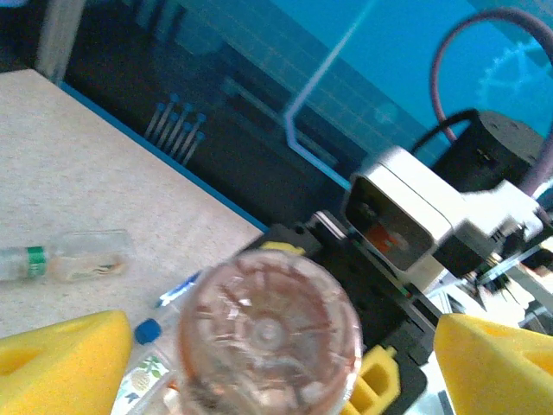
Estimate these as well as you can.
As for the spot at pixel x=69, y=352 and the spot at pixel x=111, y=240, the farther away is the spot at pixel x=111, y=240.
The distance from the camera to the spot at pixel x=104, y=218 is 22.8 in.
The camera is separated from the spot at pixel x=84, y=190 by 23.4 in.
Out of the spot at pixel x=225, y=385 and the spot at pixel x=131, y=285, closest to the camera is the spot at pixel x=225, y=385.
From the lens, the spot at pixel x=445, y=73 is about 24.0 in away.
